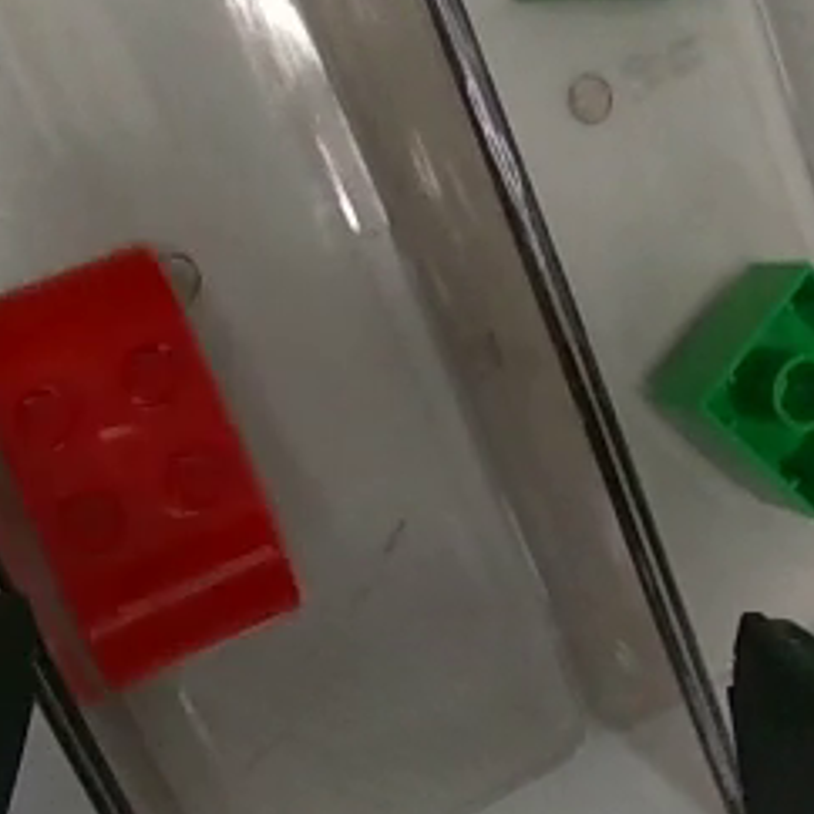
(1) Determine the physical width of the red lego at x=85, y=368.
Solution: 3.0 centimetres
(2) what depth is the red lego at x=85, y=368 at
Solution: 18.0 centimetres
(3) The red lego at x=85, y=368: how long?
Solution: 5.6 centimetres
